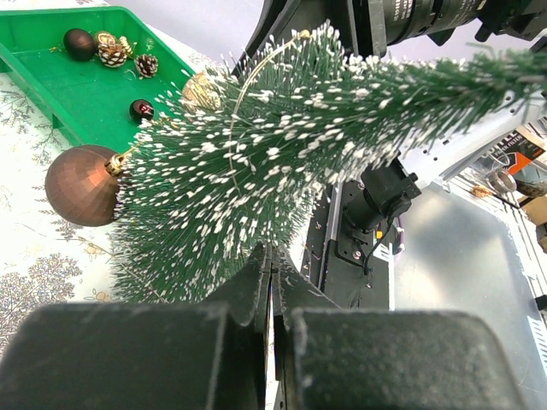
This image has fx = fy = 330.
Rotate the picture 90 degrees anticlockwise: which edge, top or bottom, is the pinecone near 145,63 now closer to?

bottom

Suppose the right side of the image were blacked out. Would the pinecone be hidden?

no

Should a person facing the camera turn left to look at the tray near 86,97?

no

